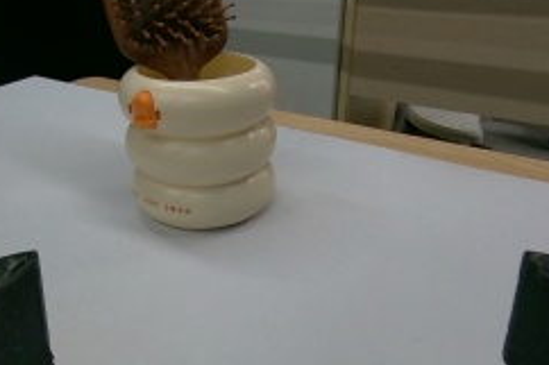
> How wide does the cream holder measure, in millimeters? Format: JSON
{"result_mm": 96}
